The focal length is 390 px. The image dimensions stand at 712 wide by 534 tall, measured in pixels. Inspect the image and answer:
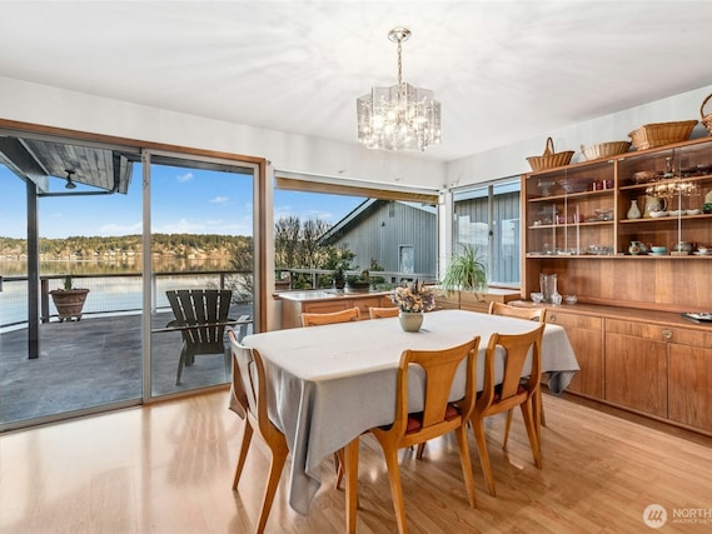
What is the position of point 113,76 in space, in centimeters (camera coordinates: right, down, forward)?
(-179, -140, 288)

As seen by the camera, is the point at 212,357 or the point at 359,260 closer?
the point at 212,357

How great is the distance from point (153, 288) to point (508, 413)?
10.5ft

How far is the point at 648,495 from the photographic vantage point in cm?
214

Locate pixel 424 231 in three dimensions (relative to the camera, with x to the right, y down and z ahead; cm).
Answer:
(102, -52, 577)

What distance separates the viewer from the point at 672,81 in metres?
2.99

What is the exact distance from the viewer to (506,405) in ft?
7.56

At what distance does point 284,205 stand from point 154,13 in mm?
2437

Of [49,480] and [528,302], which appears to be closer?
[49,480]

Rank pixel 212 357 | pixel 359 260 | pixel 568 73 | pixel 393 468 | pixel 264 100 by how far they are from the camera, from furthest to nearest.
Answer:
pixel 359 260
pixel 212 357
pixel 264 100
pixel 568 73
pixel 393 468

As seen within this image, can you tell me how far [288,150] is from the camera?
4.27 meters

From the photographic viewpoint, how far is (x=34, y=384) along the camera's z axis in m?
3.38

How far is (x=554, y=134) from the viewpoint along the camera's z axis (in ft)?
13.7

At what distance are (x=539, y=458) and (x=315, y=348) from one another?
159 cm

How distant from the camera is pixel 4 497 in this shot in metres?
2.16

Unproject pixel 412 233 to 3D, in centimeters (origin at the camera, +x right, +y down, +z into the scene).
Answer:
(84, -50, 577)

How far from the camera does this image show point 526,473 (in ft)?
7.80

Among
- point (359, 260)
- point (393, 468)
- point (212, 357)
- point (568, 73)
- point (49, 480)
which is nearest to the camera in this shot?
point (393, 468)

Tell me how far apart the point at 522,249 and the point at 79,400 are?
4488 millimetres

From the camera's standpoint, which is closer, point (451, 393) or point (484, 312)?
point (451, 393)

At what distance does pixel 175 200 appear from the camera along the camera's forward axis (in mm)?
3767

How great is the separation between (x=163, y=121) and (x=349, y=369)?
3.03 meters

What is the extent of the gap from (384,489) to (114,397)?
8.69ft
